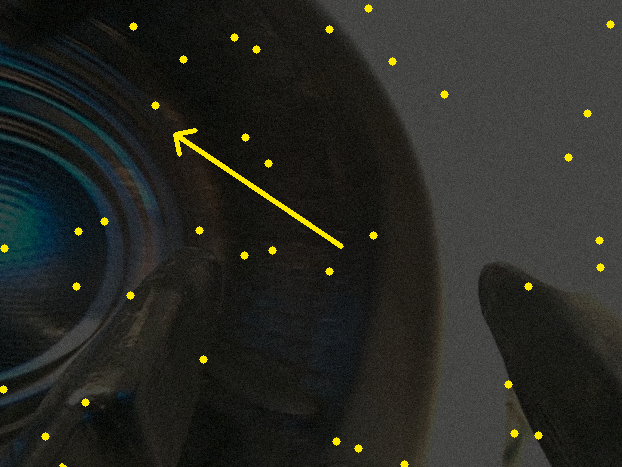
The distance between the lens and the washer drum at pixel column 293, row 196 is 49.8 cm.
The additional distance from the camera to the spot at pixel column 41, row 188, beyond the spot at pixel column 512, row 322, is 48.5 cm.
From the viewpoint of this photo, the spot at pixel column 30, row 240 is 56.4 cm away.
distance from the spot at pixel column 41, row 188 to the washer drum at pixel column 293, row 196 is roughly 37.6 cm
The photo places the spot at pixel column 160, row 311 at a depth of 6.5 cm.
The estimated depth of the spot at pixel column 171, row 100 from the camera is 55.4 cm.
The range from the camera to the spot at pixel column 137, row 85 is 54.8 cm.
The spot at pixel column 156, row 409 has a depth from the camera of 6.1 cm.
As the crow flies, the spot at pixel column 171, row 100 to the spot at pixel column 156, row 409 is 56.6 cm.
